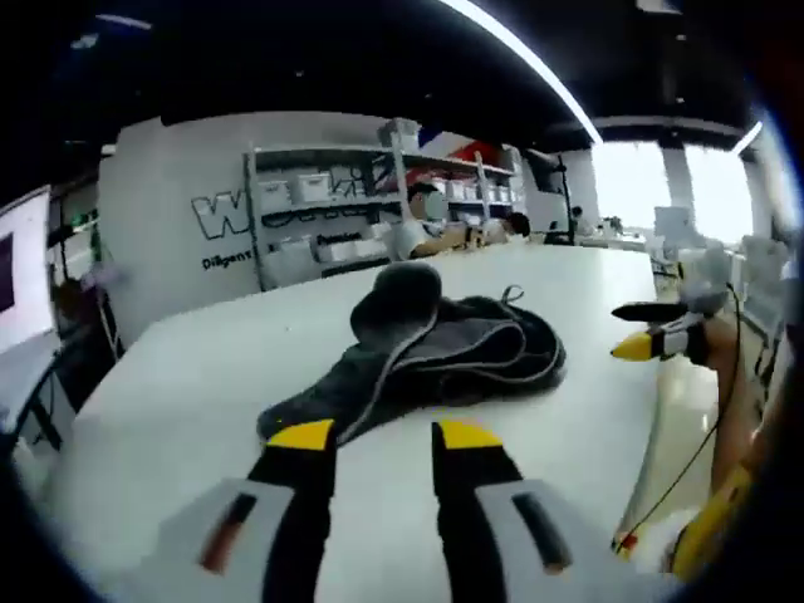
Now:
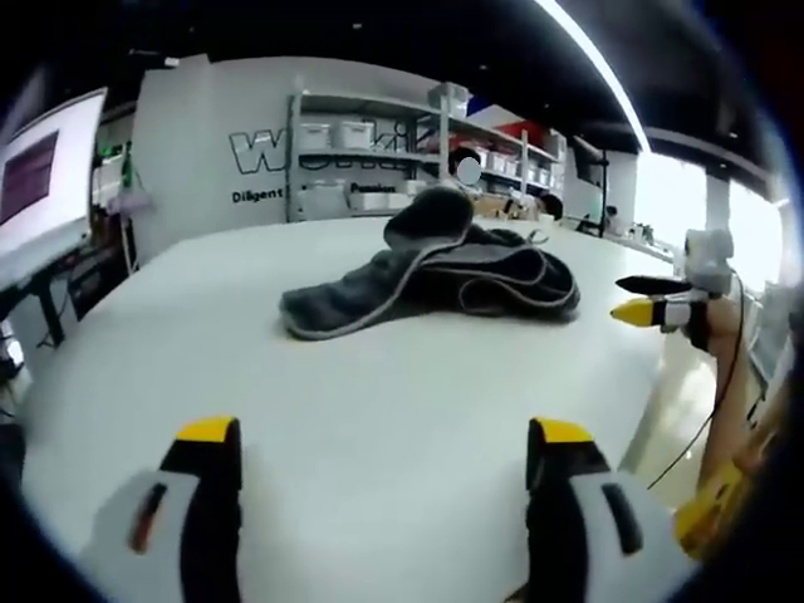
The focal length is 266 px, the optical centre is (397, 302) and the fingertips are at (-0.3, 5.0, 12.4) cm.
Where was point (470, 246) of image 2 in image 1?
[442, 328]
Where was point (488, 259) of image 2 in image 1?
[463, 348]
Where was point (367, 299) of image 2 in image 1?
[344, 414]
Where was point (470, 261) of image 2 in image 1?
[445, 356]
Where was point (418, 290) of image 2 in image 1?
[395, 390]
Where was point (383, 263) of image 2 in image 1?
[354, 368]
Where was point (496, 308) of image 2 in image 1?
[478, 393]
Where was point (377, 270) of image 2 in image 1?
[349, 380]
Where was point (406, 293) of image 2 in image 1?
[383, 398]
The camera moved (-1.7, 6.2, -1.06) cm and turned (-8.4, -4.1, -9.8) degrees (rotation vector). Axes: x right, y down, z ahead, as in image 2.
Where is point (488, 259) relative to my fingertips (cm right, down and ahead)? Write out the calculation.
Same point in image 1: (463, 348)
Lens distortion: small
Without the rotation = (463, 348) rotated by (8.4, 4.1, 9.8) degrees = (477, 321)
Shift in y = 321 - 259 = 62 px
Pixels from centre = 321 - 302 = 19 px
Depth = (focal length * move down - pixels from centre * move ahead) / shift = (266 * 6.2 - 19 * (-1.06)) / 62 = (1649.2 - (-20.14)) / 62 = 1669.34 / 62 = 26.9 cm
Right of the camera: about 9.7 cm
Down from the camera: about -4.6 cm
Offset = (right, down, depth) - fingertips = (9.7, -4.6, 26.9) - (-0.3, 5.0, 12.4) = (10.0, -9.6, 14.5) cm
Would the fingertips close on that exact spot? no
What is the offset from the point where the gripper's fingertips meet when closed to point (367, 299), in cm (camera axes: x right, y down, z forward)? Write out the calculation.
Same point in image 1: (344, 414)
Lens distortion: too large to triangulate
Depth by eye: about 25.0 cm
Right of the camera = (x - centre x) * depth / focal length = (367 - 397) * 25.0 / 266 = -2.8 cm
Down from the camera = (y - centre y) * depth / focal length = (299 - 302) * 25.0 / 266 = -0.3 cm
Offset = (right, down, depth) - fingertips = (-2.8, -0.3, 25.0) - (-0.3, 5.0, 12.4) = (-2.5, -5.3, 12.6) cm
Would the fingertips close on that exact spot? no
